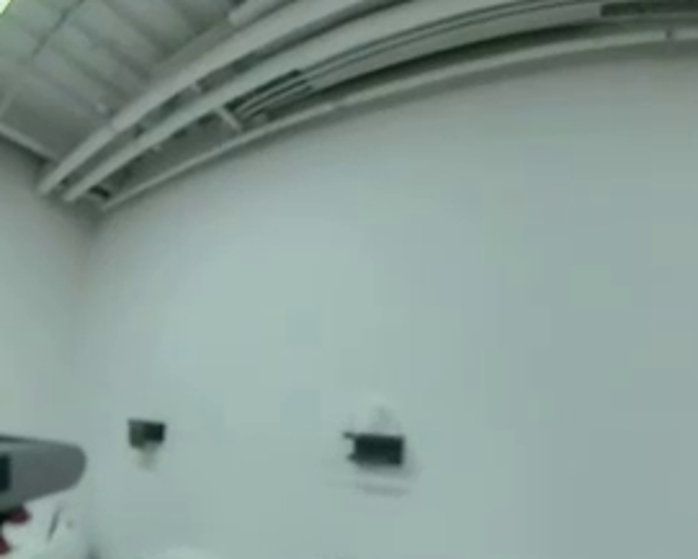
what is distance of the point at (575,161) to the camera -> 4.0 feet
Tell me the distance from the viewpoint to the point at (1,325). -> 6.2 feet
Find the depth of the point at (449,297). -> 4.0 feet
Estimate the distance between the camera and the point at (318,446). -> 4.0 feet
